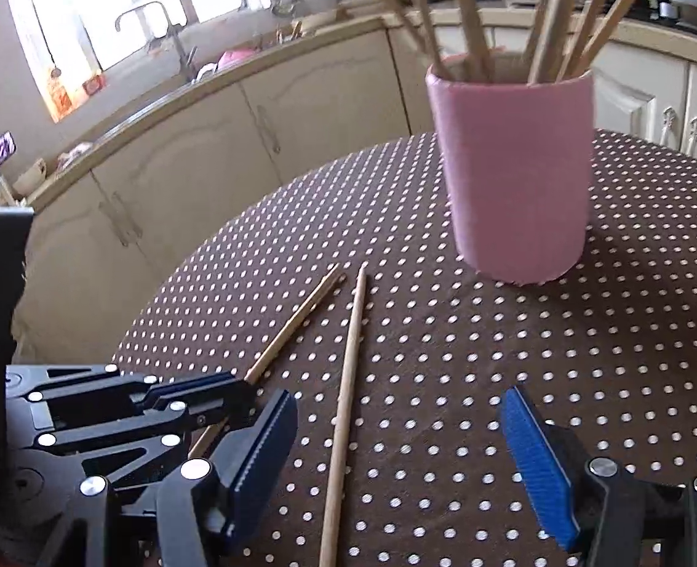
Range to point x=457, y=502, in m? 0.121 m.
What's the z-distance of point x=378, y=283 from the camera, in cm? 21.9 cm.
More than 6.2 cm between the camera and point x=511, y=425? Yes.
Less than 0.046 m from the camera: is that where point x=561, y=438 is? No.
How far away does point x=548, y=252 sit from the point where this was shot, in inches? 6.7 in.
